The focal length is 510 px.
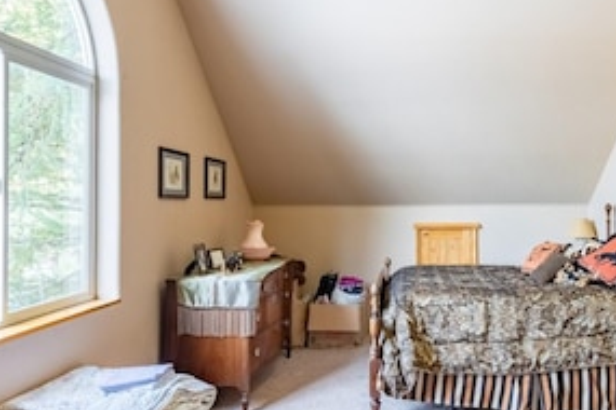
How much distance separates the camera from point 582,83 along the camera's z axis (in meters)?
3.47

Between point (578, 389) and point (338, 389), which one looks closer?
point (578, 389)

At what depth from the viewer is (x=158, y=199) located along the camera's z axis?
3.28 meters

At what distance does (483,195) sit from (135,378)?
3493 millimetres

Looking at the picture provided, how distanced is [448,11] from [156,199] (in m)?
2.16

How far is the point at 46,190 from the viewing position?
258cm

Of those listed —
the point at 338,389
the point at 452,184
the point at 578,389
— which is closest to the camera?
the point at 578,389

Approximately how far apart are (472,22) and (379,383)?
2365mm

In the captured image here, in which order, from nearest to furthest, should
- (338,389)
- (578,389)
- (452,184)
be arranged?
1. (578,389)
2. (338,389)
3. (452,184)

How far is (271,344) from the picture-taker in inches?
146

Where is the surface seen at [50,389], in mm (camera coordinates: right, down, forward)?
(-913, 689, 2194)

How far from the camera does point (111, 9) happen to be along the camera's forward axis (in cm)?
281

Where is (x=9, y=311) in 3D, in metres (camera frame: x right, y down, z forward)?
(-1.11, 0.41, 2.31)

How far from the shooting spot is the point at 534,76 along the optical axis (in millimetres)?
3511

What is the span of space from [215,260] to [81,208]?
1.01m

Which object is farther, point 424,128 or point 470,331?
point 424,128

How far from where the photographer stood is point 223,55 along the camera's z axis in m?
3.80

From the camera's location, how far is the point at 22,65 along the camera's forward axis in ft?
7.88

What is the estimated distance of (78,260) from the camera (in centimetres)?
278

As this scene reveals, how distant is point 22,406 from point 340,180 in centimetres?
316

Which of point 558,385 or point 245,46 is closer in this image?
point 558,385

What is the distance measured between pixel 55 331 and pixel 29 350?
0.15 meters

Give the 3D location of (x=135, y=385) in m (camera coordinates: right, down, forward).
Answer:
(-0.63, 0.70, 2.20)
